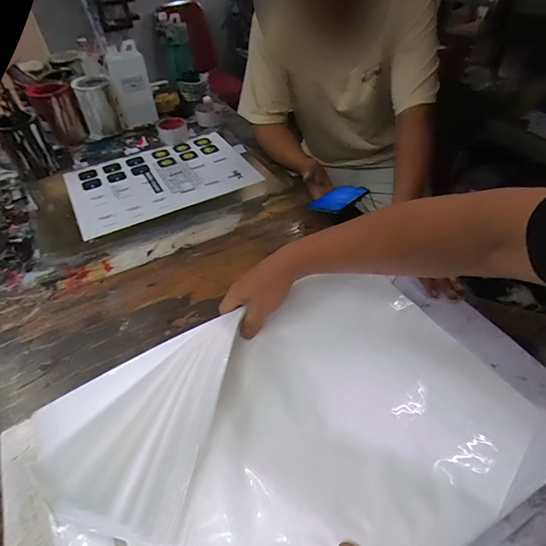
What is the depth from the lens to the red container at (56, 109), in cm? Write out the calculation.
Opposite edges: (42, 81), (77, 146)
True size parallel to the image plane ~ 20.2 cm
Size in pixels = sqrt((77 - 42)**2 + (146 - 81)**2) = 74 px
Focal length ~ 380 px
Distance = focal length * true size / size in pixels = 380 * 20.2 / 74 = 103.7 cm
